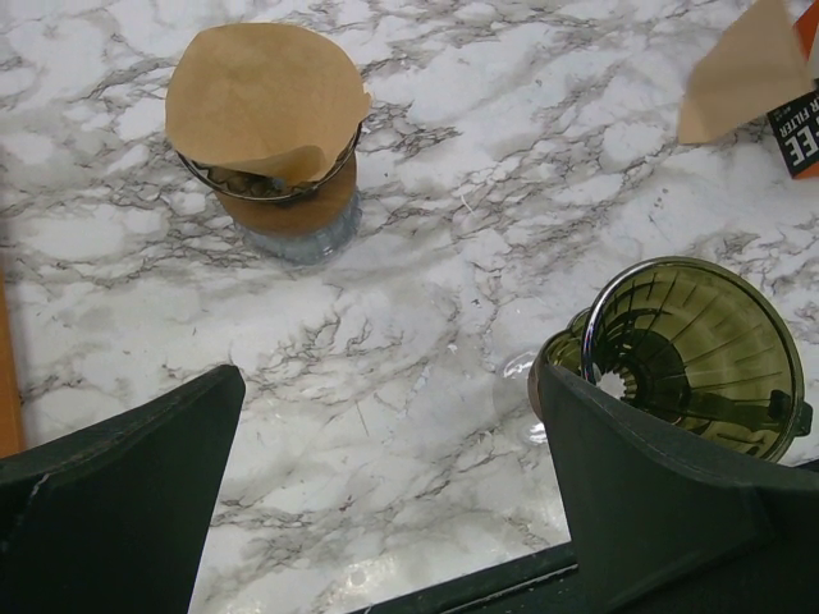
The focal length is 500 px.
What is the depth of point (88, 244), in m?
0.43
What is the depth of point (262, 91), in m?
0.31
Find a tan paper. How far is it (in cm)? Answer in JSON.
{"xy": [269, 99], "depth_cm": 31.1}
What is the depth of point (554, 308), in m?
0.45
